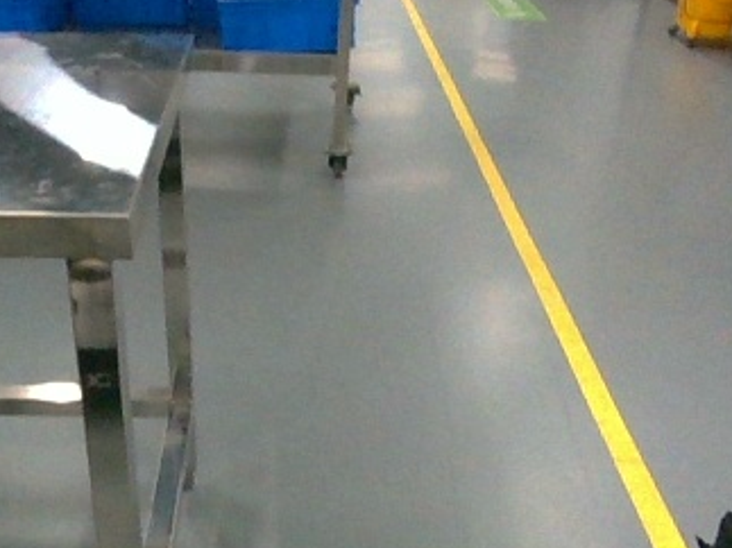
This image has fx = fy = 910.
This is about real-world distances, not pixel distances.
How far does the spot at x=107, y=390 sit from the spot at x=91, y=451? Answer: 2.8 in
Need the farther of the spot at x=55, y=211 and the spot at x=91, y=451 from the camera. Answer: the spot at x=91, y=451
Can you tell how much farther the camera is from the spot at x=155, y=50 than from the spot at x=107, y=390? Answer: 15.9 in
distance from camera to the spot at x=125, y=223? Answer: 27.1 in
